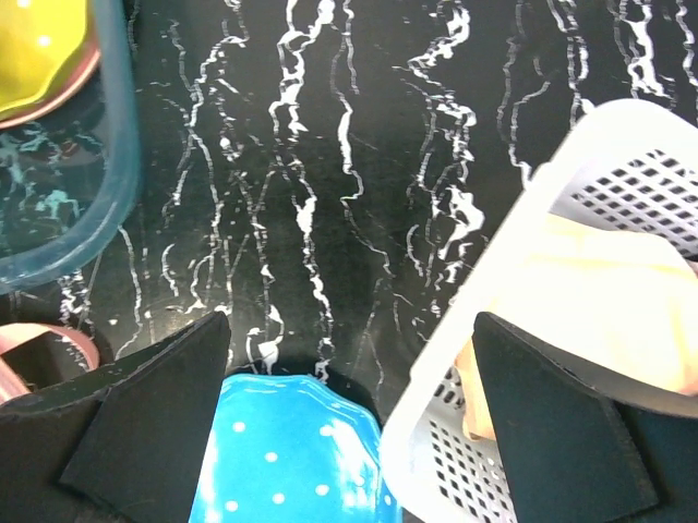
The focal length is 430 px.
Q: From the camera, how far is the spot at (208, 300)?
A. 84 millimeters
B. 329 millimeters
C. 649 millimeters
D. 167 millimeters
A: B
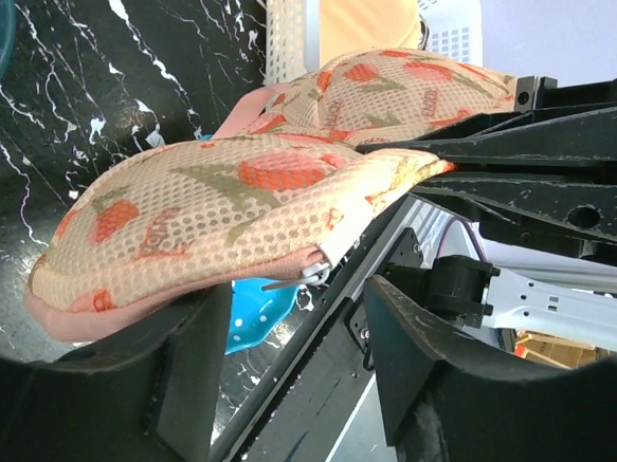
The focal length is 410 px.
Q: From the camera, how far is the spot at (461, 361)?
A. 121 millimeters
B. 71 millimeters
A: B
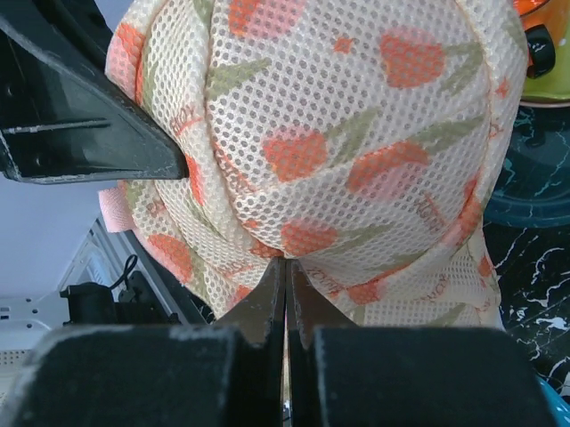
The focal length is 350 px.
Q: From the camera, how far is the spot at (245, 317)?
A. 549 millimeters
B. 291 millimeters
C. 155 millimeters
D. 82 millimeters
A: D
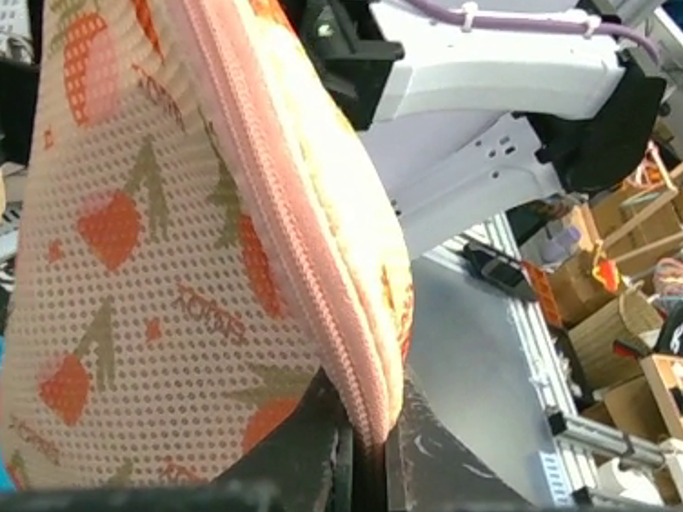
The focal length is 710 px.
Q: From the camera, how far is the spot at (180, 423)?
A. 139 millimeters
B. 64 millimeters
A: A
